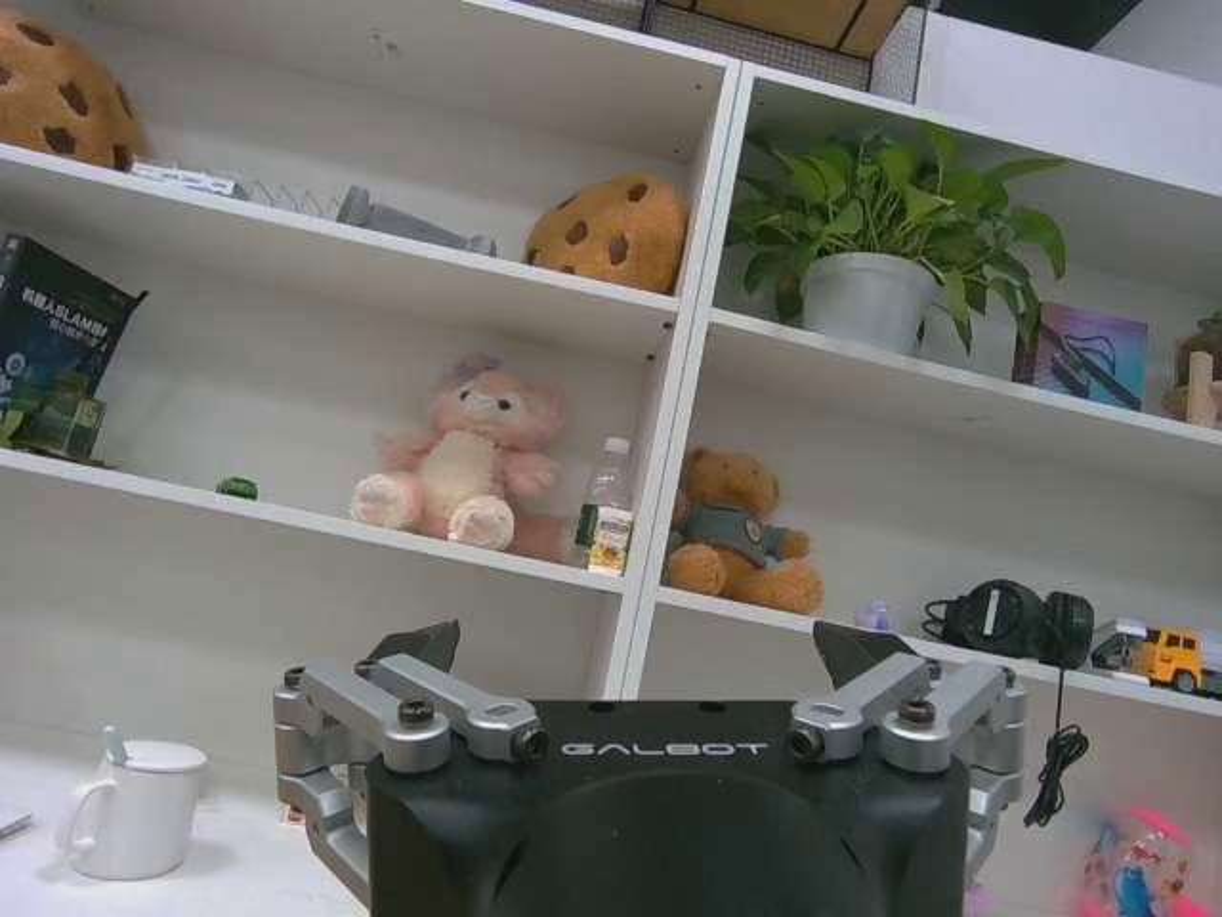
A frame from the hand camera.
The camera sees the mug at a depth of 25.5 inches.
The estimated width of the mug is 3.9 inches.
